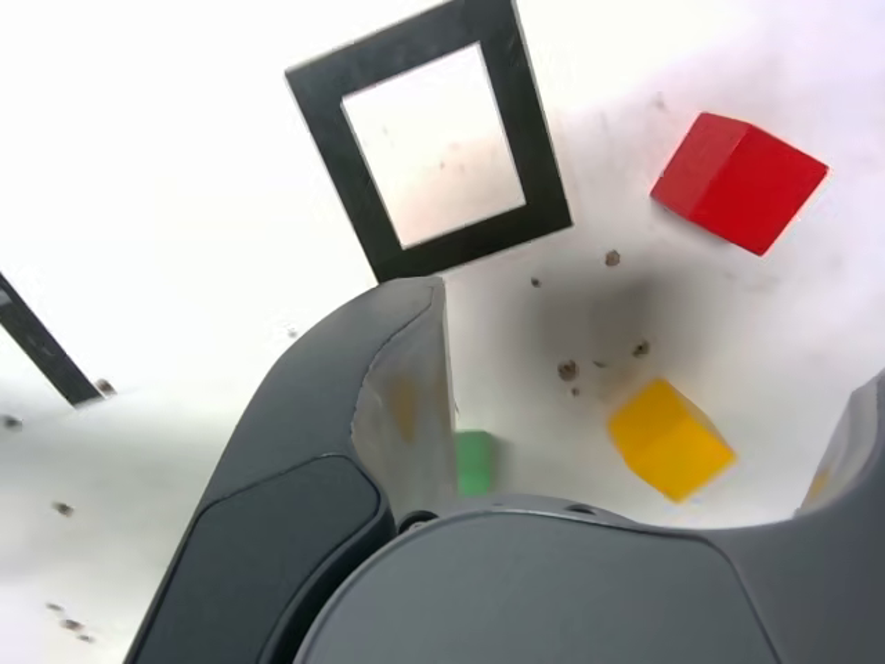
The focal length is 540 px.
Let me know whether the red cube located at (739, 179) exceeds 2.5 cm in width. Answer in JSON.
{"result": true}
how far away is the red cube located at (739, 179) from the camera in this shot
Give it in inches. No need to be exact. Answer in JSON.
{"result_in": 8}
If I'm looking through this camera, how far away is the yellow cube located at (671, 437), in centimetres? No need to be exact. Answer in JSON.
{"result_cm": 27}
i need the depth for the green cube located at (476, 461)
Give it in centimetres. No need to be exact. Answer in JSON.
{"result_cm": 29}
